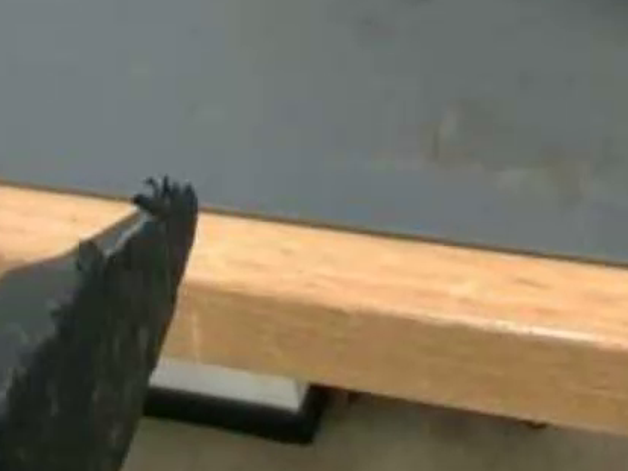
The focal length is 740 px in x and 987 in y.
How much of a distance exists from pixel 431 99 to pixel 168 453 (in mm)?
1130

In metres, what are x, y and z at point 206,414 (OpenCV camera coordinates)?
(-0.179, 0.232, 1.340)

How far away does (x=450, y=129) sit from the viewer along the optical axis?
0.260 meters

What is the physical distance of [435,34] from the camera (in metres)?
0.320

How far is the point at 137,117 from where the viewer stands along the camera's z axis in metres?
0.298

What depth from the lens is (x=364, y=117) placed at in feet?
0.897

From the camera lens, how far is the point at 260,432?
1.314m

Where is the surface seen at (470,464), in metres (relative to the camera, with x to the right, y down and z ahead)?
(0.258, 0.283, 1.198)

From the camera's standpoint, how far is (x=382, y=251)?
219 millimetres

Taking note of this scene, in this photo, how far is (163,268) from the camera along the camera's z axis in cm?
12.1

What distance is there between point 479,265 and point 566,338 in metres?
0.033

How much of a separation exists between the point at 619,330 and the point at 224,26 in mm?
230

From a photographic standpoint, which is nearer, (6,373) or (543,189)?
(6,373)

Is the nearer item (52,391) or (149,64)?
(52,391)

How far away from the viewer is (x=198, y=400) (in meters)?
1.340

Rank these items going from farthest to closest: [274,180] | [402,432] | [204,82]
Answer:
[402,432], [204,82], [274,180]

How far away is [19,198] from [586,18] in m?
0.232

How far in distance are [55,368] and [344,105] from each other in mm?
202

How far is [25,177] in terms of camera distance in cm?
27.5

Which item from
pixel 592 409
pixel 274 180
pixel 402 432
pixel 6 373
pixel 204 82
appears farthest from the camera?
pixel 402 432

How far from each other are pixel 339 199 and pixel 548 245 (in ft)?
0.222

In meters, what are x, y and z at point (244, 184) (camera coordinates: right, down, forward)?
(-0.022, -0.013, 0.253)

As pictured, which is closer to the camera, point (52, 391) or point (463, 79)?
point (52, 391)
